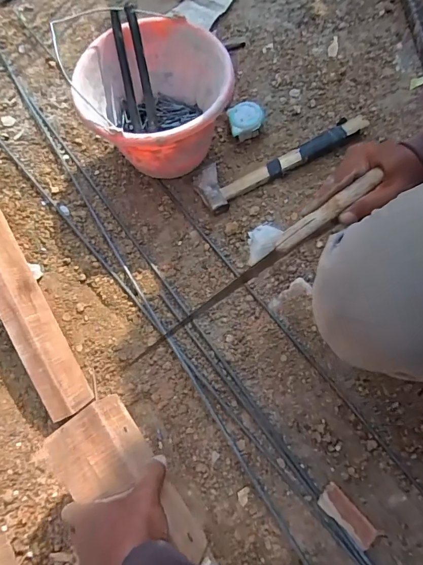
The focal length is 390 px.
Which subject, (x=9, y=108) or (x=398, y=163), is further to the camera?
(x=9, y=108)

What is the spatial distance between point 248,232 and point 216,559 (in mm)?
486

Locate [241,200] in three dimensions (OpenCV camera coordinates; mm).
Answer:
(52, -143, 693)

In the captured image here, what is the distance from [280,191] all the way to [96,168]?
0.350m

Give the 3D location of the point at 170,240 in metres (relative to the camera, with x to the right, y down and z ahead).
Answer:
(-0.072, -0.074, 0.689)

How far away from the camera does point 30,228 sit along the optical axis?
0.717m

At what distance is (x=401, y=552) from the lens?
0.528 metres

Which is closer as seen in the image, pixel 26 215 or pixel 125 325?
pixel 125 325

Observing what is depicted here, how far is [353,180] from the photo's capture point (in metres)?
0.425

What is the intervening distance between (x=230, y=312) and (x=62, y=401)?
284mm

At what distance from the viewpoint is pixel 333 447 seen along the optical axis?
563 mm

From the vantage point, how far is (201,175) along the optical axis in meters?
0.705

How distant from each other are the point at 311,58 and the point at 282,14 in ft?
0.446

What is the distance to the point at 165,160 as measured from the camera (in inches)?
25.43

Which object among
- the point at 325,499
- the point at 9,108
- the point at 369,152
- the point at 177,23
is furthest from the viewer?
the point at 9,108

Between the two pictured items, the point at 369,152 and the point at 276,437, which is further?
the point at 276,437

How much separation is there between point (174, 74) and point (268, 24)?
0.295 m

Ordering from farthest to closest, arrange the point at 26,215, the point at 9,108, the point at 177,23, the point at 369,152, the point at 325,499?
the point at 9,108 > the point at 26,215 > the point at 177,23 > the point at 325,499 > the point at 369,152

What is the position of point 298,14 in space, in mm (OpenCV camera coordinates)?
(186, -571, 841)

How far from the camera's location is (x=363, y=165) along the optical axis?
418 mm

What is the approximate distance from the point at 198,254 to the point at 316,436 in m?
0.340

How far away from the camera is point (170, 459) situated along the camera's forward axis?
1.919 ft

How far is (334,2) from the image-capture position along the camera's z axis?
0.844 metres
